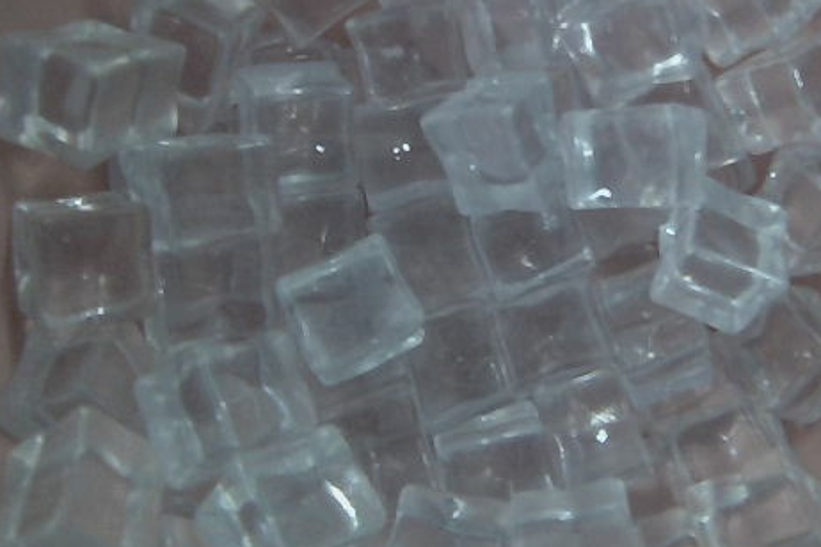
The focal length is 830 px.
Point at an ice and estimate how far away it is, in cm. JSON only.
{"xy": [84, 86], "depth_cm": 14.3}
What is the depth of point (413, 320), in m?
0.162
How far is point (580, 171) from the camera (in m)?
0.165
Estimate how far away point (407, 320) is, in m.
0.162
